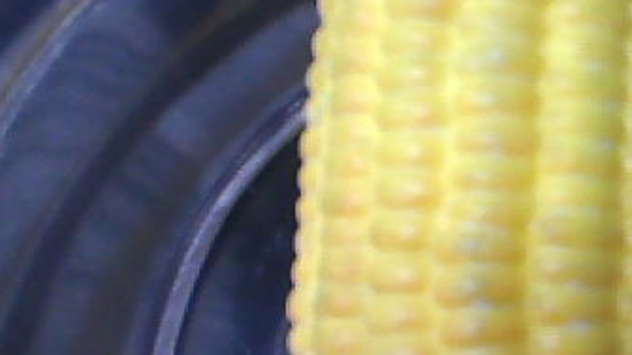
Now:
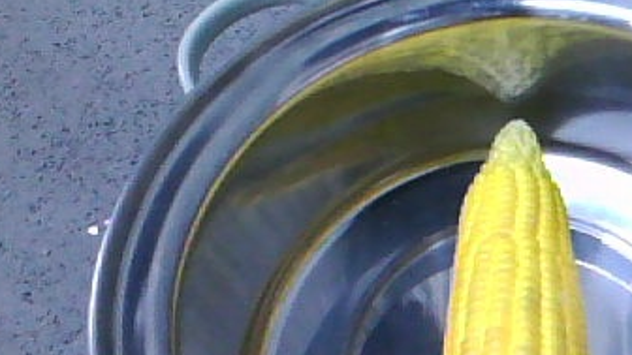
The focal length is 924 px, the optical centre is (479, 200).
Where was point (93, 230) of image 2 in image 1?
out of view
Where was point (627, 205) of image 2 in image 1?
out of view
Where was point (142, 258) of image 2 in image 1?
out of view
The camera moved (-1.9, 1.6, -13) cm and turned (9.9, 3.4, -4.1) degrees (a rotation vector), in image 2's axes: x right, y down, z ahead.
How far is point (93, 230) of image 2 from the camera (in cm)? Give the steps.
Same point in image 1: out of view, so can't triangulate
Estimated depth ≈ 43.2 cm
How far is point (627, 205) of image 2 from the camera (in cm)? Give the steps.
Same point in image 1: out of view, so can't triangulate
Estimated depth ≈ 36.4 cm
